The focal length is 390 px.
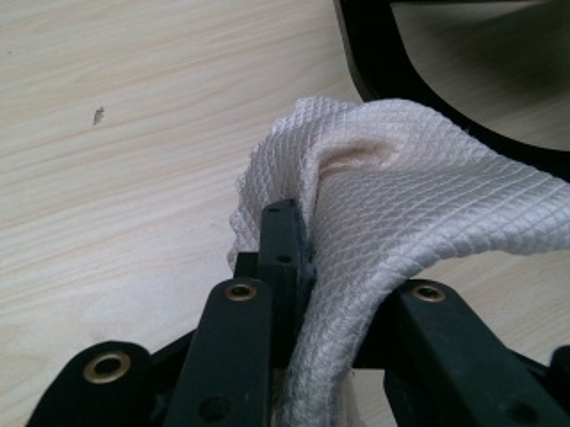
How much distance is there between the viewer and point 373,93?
0.250 metres

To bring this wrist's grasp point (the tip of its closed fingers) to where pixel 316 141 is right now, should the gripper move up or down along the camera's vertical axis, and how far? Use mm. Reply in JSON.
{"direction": "up", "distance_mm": 29}

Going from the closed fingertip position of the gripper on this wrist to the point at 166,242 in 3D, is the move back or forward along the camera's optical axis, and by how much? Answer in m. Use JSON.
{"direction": "forward", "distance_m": 0.096}

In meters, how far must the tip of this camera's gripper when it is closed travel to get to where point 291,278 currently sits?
0.034

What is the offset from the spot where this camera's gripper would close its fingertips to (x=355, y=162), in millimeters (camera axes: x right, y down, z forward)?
(15, -23, 7)

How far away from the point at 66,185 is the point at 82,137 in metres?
0.037

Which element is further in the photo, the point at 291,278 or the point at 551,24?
the point at 551,24

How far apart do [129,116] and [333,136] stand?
18.5cm

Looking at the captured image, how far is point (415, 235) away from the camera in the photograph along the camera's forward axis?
0.264ft

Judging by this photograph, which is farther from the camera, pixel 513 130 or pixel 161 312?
pixel 513 130

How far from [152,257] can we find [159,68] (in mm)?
147

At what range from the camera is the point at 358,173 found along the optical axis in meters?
0.111

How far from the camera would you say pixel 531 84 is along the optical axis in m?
0.275

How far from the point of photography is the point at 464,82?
27.4 centimetres

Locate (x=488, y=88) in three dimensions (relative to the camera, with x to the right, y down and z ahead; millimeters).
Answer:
(143, -88, 272)

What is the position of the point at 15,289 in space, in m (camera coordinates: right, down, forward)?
(-0.139, 0.039, 0.195)

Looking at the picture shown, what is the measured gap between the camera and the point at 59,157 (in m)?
0.236

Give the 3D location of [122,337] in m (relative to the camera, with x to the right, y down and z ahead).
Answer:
(-0.079, 0.060, 0.185)

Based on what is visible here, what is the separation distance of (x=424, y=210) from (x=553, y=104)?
24.8 cm

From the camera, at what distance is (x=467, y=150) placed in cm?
10.7

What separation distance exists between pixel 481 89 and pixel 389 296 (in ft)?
0.810

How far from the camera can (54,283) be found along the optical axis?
197mm

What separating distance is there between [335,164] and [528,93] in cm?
22.5

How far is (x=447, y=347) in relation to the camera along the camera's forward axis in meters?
0.061

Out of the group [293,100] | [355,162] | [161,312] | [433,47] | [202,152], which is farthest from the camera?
[433,47]

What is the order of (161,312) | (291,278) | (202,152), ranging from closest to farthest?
(291,278) → (161,312) → (202,152)

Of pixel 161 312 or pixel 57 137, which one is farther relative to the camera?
pixel 57 137
